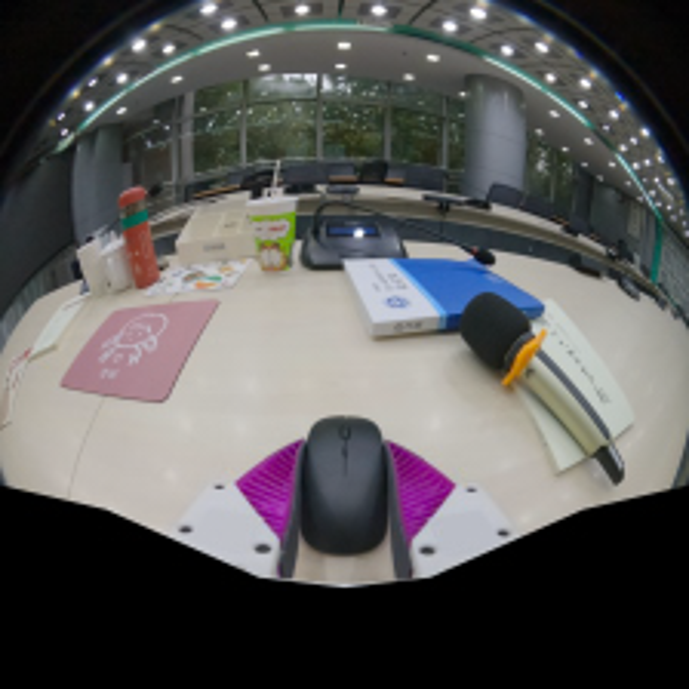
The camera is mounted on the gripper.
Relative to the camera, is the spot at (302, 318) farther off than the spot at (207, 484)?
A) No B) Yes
B
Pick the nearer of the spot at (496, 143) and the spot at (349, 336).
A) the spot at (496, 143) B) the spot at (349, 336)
B
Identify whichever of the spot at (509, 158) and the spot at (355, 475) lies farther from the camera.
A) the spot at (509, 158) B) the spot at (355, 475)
A
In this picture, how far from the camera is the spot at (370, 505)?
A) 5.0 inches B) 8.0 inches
A
